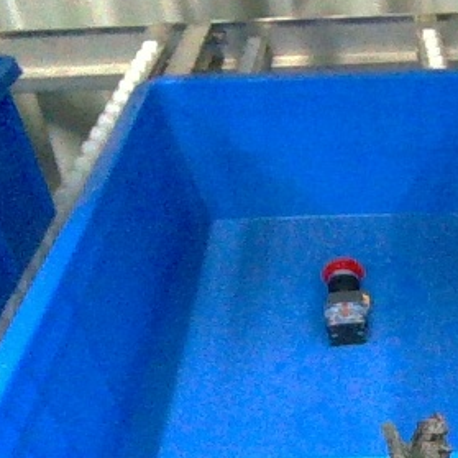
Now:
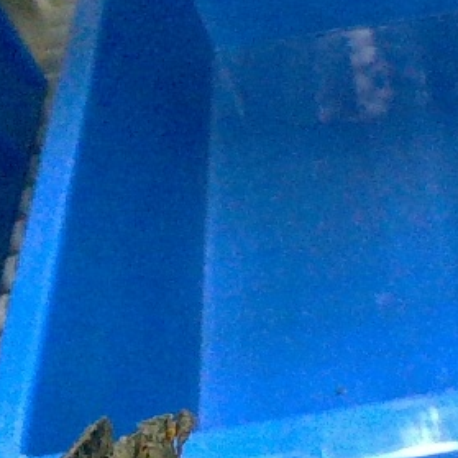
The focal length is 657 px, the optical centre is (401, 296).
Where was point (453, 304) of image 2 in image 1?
hidden
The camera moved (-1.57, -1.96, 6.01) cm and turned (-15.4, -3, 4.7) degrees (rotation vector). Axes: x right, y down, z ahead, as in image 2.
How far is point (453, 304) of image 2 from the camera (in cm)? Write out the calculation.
In image 1: hidden, so can't triangulate
Depth: about 43.9 cm
